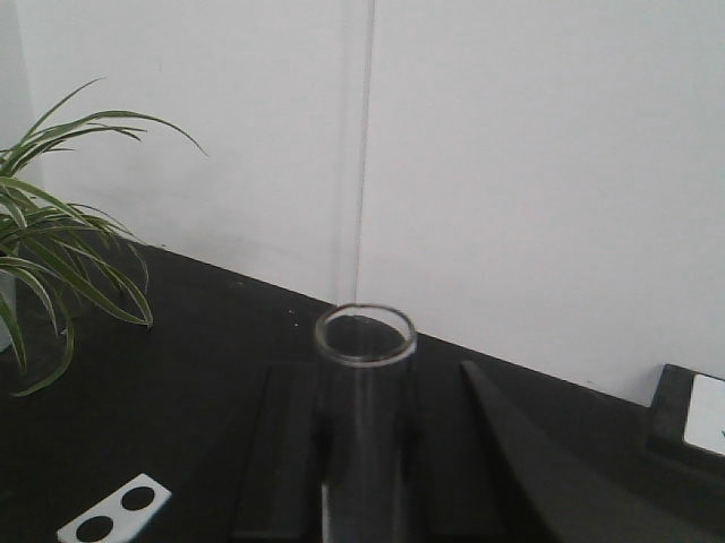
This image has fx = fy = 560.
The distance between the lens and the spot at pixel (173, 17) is 862 mm.
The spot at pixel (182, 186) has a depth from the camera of 973 mm.
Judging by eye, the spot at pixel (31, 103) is 1103 mm from the camera.
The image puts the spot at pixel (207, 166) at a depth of 930 mm.
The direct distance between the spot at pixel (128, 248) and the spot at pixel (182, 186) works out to 180 mm.
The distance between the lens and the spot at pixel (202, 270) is 978 mm.
